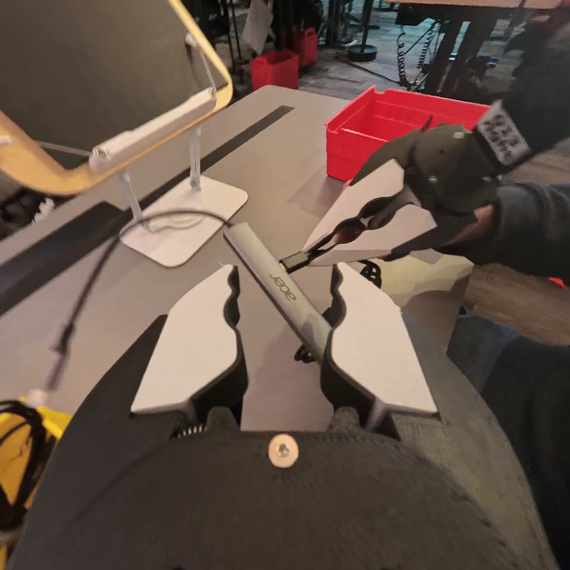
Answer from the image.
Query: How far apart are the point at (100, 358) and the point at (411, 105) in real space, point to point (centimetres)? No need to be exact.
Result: About 73 cm
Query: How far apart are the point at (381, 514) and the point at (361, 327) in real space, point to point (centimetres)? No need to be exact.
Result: About 5 cm
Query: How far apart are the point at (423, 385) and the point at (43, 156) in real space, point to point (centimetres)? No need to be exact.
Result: About 39 cm
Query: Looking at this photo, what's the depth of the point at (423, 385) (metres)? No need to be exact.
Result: About 0.07 m
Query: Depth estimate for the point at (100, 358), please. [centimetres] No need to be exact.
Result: About 33 cm
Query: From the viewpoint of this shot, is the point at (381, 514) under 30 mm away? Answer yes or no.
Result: No
